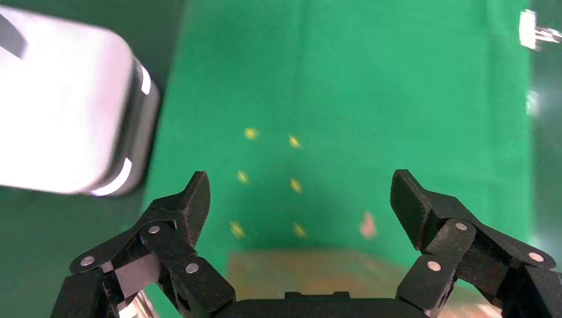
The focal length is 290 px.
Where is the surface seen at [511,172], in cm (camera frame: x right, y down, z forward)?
(35.7, 1.6, 44.6)

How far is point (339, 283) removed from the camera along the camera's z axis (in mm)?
381

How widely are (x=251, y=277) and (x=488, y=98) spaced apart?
45.8 cm

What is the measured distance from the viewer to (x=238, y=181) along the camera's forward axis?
41.0cm

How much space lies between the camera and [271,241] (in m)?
0.402

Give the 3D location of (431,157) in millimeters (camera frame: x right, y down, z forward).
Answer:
(225, -7, 437)

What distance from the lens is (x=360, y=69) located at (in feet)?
1.470

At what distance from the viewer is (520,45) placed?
483 mm

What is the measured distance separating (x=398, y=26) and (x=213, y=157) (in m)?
0.361

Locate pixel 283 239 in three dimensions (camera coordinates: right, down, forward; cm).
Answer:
(0.1, 10.8, 40.4)

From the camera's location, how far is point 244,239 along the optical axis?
40.0cm

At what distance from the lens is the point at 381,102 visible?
44.3 centimetres

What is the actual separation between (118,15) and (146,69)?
0.325ft

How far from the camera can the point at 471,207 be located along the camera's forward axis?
0.430 meters

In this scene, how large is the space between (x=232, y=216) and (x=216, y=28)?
0.929ft

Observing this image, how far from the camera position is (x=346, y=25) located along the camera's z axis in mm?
455

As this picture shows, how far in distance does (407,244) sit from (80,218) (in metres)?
0.457

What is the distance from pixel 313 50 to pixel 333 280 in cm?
33.7
